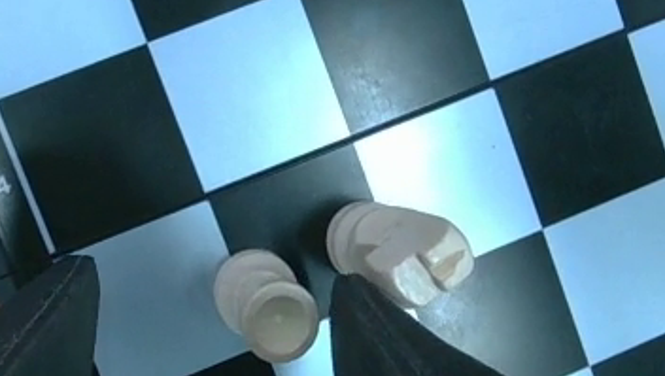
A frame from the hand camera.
**Question:** Is the distance from the camera to the cream pawn at (267, 303) smaller than the distance from the camera to the spot at (575, 263)?
**Answer:** Yes.

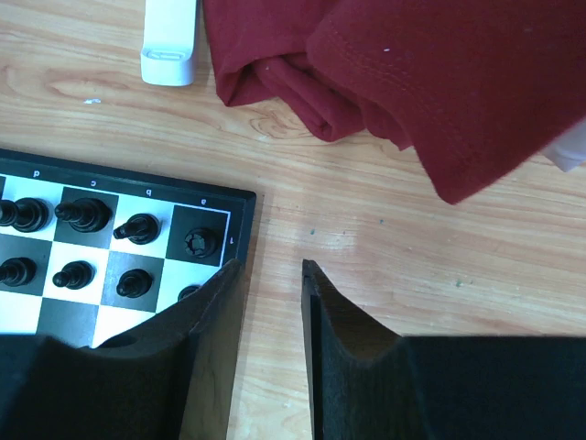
**Question:** Is the distance from the camera to the spot at (448, 215) smaller than the distance from the camera to the red shirt at (471, 82)?
**Answer:** No.

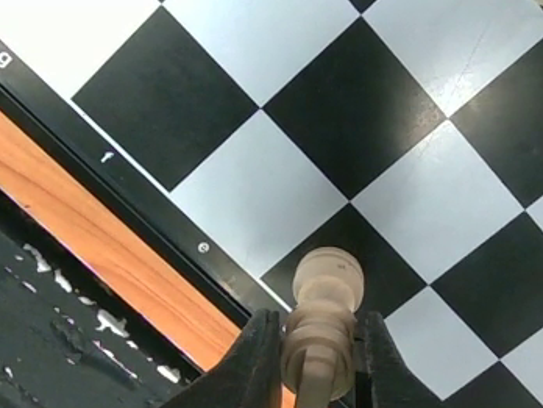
**Question:** Is the distance from the camera to the spot at (376, 111) smaller than the distance from the camera to the spot at (142, 243)?
**Answer:** Yes.

